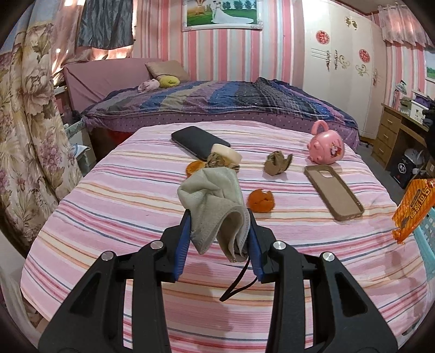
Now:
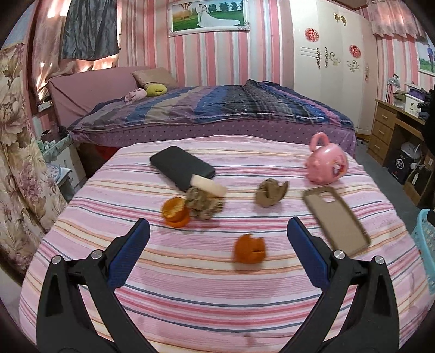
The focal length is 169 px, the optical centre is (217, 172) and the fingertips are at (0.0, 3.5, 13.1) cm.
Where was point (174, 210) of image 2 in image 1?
[197, 170]
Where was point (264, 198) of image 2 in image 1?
[271, 166]
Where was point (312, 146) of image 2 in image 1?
[313, 131]
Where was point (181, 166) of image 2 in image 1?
[201, 141]
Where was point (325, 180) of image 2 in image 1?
[324, 160]
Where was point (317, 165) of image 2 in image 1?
[317, 146]
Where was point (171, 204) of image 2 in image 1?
[194, 165]
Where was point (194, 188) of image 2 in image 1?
[214, 153]
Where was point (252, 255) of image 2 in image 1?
[264, 202]
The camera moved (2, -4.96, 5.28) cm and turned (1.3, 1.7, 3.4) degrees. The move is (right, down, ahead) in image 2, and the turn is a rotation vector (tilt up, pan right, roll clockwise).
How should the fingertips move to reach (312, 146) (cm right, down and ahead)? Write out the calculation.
Match in image 1: (313, 131)
Lens distortion: too large to triangulate
Depth ~ 28.5 cm
Right of the camera ~ 18.4 cm
Down from the camera ~ -5.1 cm
From the fingertips = (right, down, depth) - fingertips = (18.4, -5.1, 28.5) - (0.0, 3.5, 13.1) = (18.4, -8.6, 15.4) cm
Is that point where the fingertips would close? no
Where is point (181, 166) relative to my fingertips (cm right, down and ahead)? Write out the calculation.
Match in image 1: (201, 141)
Lens distortion: small
Without the rotation = (201, 141) rotated by (-1.3, -1.7, -3.4) degrees = (194, 146)
Parallax in y = 146 - 166 = -20 px
Pixels from centre = 146 - 172 = -26 px
Depth = (focal length * move down - pixels from centre * move ahead) / parallax = (169 * (-4.96) - (-26) * 5.28) / (-20) = (-838.24 - (-137.28)) / (-20) = -700.96 / (-20) = 35.0 cm
Right of the camera ~ -7.6 cm
Down from the camera ~ -1.4 cm
From the fingertips = (right, down, depth) - fingertips = (-7.6, -1.4, 35.0) - (0.0, 3.5, 13.1) = (-7.6, -4.9, 21.9) cm
Is that point where the fingertips would close? no
